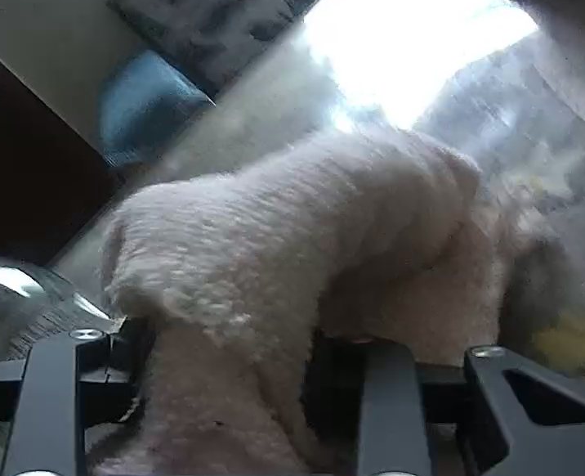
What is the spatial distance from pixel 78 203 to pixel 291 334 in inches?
79.77

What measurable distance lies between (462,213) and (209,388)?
0.208 ft

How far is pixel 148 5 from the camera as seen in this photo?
1.49 metres

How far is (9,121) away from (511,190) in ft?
6.34

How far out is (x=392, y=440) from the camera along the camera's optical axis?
0.237ft

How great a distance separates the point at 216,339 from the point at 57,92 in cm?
178.9

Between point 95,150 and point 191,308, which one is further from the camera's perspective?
point 95,150

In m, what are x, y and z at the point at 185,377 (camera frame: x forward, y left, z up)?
(0.091, 0.016, -0.022)

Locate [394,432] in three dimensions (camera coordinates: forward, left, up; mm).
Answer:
(74, -13, -25)

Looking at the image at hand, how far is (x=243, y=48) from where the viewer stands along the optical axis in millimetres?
1390

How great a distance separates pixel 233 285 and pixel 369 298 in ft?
0.10

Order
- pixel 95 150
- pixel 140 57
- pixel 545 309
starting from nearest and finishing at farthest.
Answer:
pixel 545 309
pixel 140 57
pixel 95 150

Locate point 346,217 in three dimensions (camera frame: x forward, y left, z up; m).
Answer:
(0.107, -0.010, 0.004)

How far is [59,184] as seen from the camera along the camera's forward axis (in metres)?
1.95

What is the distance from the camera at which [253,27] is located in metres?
1.40

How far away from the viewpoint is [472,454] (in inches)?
3.19

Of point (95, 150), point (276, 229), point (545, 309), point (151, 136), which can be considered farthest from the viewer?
point (95, 150)

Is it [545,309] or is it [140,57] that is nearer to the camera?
[545,309]

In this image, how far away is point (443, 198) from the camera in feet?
0.38

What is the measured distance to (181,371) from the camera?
92mm

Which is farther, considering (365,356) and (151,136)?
(151,136)

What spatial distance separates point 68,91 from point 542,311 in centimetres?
177.0

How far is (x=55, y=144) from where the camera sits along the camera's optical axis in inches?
69.97
